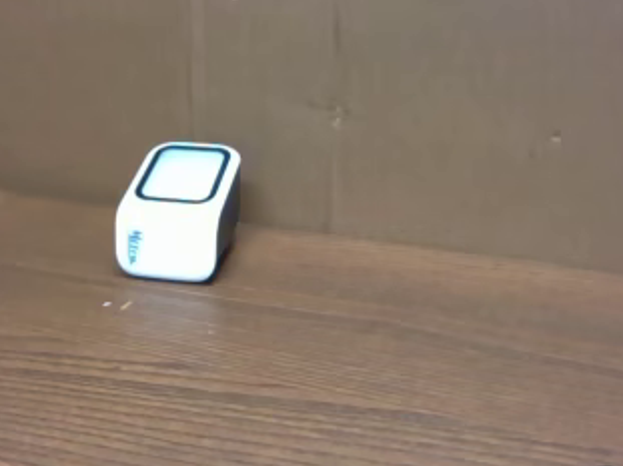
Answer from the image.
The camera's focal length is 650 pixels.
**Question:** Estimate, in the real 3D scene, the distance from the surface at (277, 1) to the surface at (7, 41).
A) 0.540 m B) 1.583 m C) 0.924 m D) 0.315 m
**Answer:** D)

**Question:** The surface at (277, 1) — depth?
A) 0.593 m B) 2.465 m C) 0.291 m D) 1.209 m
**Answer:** A)

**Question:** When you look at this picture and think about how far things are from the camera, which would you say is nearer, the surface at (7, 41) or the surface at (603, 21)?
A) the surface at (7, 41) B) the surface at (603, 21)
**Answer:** B)

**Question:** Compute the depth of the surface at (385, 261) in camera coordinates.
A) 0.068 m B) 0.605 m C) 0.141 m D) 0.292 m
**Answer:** B)

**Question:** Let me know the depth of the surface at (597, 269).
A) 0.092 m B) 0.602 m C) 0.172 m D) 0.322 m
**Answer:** B)

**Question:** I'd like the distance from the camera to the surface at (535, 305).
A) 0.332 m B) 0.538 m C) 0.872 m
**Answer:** B)

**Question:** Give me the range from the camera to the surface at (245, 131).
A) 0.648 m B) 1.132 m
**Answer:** A)

